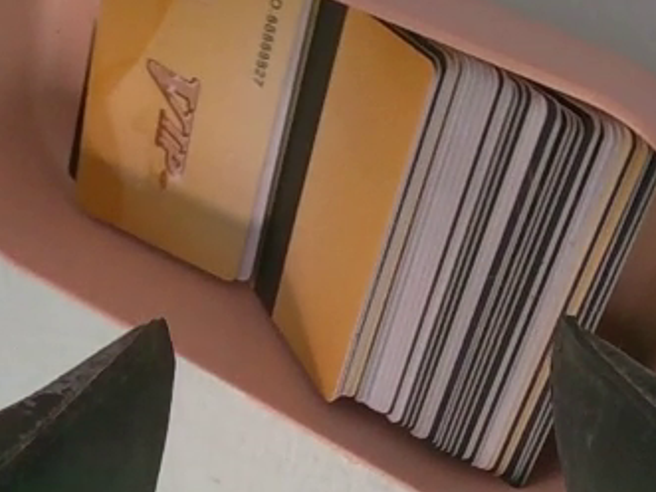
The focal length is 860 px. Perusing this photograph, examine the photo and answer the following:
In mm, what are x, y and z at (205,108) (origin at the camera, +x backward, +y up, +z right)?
(-218, 35, -31)

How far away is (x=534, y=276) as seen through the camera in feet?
0.556

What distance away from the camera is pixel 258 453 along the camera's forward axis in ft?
0.897

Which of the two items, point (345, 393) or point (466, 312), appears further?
point (345, 393)

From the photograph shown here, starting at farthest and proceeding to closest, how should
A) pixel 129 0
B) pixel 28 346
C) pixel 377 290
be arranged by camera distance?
1. pixel 28 346
2. pixel 129 0
3. pixel 377 290

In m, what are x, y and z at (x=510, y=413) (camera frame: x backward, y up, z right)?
(-0.184, -0.036, 0.040)

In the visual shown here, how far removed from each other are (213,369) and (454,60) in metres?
0.096

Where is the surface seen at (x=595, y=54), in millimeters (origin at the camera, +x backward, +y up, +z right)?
(-172, 39, 55)

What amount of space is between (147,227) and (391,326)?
0.277 feet

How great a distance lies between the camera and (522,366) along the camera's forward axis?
0.178 metres

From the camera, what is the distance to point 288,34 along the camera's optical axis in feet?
0.661

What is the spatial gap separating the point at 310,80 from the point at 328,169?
0.022m

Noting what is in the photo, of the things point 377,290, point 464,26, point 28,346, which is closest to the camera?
point 464,26

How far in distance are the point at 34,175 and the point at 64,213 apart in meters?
0.015

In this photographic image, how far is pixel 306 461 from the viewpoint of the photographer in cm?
26.6

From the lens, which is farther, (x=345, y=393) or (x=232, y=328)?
(x=232, y=328)

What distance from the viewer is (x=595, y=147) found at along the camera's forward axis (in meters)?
0.155

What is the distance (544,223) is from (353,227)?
0.045 m

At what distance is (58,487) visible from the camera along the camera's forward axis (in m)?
0.096

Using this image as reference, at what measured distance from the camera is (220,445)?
280mm

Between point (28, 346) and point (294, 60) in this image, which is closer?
point (294, 60)

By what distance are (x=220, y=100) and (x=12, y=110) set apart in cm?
6.8

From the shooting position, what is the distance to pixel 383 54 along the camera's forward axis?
177mm
